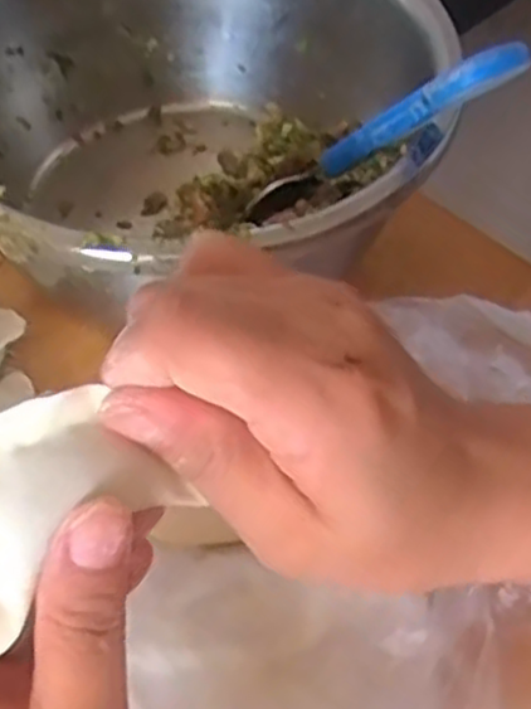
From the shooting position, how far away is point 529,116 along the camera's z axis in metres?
1.703

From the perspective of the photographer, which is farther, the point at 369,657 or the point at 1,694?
the point at 369,657

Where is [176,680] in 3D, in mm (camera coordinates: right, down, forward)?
(-27, 102, 289)

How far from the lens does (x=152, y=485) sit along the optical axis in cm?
21.7

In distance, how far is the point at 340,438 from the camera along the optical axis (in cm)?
19.6

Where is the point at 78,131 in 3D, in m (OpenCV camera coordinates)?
(-0.092, -0.110, 0.457)

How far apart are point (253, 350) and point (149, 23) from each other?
307 millimetres

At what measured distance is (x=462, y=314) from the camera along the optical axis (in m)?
0.357

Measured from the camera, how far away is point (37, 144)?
1.440 feet

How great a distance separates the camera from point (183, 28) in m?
0.452

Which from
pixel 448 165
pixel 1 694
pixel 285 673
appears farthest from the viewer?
pixel 448 165

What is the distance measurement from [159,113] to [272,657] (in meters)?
0.288

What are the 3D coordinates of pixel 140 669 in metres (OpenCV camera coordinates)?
(-0.039, 0.098, 0.288)

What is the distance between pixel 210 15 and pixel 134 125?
0.067m

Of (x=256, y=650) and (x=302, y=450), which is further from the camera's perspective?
(x=256, y=650)

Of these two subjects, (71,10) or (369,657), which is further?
(71,10)

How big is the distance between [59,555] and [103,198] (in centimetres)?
26.8

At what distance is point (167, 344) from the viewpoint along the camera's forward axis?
19.5 centimetres

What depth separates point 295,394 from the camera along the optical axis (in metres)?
0.193

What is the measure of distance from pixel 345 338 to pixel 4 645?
0.318 feet

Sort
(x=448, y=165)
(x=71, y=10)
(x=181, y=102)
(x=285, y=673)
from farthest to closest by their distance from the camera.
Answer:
(x=448, y=165) → (x=181, y=102) → (x=71, y=10) → (x=285, y=673)

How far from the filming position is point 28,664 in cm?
19.7

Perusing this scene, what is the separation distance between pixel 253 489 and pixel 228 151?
0.276m
